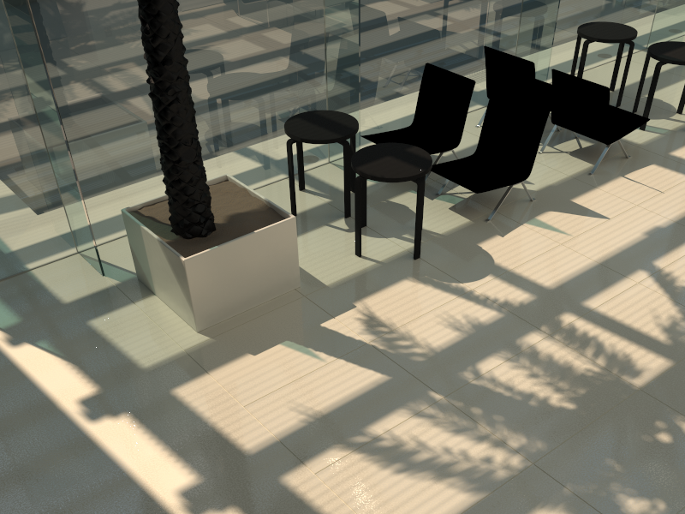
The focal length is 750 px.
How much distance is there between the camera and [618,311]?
5994 mm

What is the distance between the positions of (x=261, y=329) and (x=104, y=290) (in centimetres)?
148

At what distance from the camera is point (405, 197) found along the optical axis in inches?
303

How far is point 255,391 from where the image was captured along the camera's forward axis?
5244 mm

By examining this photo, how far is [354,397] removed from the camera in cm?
517

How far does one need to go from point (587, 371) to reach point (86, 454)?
3.55 metres

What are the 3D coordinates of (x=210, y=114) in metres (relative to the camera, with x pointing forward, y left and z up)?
(7.26, 1.20, 1.26)

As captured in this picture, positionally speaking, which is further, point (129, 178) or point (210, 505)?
point (129, 178)

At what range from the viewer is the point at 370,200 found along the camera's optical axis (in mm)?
7653

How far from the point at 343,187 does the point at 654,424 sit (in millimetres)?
4092

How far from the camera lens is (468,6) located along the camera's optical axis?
8.82 m

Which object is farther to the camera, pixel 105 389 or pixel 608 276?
pixel 608 276

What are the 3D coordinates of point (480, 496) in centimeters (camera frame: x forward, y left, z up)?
(436, -85, -144)

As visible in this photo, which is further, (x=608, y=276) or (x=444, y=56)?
(x=444, y=56)

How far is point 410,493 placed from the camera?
4.39 meters

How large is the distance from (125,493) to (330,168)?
467cm

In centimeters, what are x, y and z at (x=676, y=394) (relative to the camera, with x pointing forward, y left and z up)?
(513, -234, -95)

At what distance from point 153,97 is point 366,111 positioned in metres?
3.47

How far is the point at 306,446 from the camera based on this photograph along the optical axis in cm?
476

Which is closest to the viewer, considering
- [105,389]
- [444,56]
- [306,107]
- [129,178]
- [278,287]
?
[105,389]

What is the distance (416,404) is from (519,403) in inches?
28.2

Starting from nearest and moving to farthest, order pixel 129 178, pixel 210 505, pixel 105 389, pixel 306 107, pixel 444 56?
pixel 210 505 → pixel 105 389 → pixel 129 178 → pixel 306 107 → pixel 444 56

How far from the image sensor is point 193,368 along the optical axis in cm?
547
